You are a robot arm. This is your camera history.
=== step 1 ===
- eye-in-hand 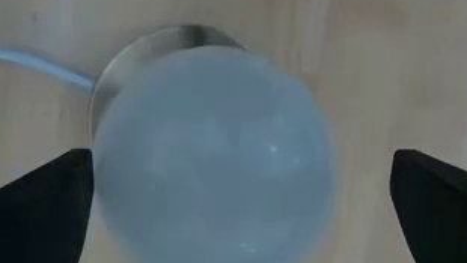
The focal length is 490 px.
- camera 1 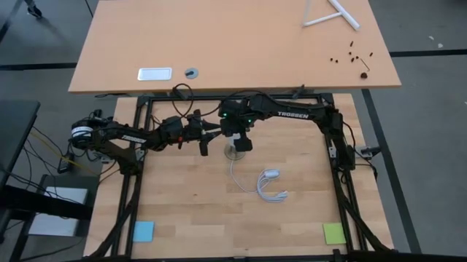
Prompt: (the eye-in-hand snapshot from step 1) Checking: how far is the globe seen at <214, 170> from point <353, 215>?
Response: 17.6cm.

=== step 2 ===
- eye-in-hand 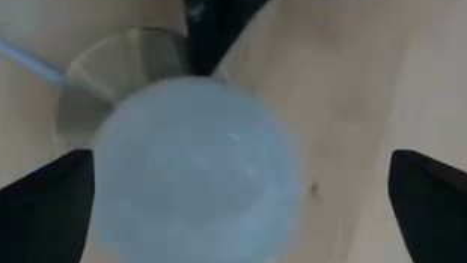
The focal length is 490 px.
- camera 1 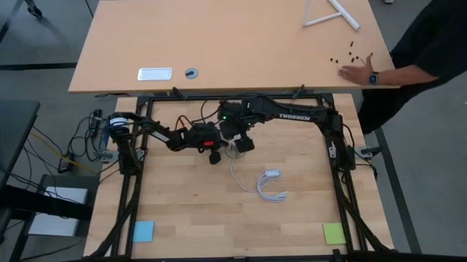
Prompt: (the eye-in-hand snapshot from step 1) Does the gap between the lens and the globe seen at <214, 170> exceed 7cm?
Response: Yes.

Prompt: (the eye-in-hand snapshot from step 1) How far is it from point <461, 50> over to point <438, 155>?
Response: 5.8cm.

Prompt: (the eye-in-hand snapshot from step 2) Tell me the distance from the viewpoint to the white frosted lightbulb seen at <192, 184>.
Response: 13.2cm.

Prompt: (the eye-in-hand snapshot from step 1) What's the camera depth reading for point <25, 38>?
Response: 23.7cm.

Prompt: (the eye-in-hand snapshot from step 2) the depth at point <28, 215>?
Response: 7.5cm.

